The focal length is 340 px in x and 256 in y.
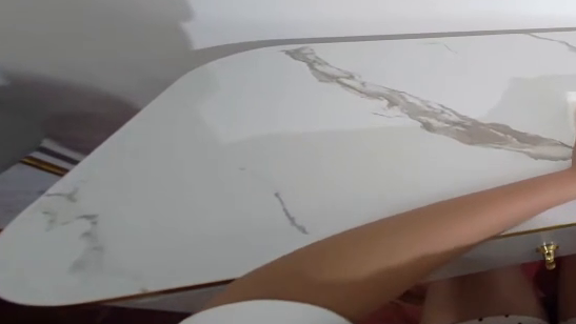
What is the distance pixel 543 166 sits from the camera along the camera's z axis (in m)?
0.301

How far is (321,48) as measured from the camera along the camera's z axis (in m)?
0.614

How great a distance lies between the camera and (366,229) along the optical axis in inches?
10.45

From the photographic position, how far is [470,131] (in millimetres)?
372

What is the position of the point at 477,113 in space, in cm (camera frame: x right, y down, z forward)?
(15.9, -5.9, 39.2)

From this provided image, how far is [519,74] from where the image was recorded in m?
0.409

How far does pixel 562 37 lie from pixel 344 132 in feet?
1.182

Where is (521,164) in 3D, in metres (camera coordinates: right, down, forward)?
(0.174, 0.021, 0.316)

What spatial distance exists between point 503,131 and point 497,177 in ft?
0.240

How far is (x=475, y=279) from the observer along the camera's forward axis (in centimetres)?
50.2

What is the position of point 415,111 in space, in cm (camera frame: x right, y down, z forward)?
(10.0, -6.6, 43.3)

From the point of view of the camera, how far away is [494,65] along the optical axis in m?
0.441

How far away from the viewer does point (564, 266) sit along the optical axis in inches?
20.19

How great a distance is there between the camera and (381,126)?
43.2cm
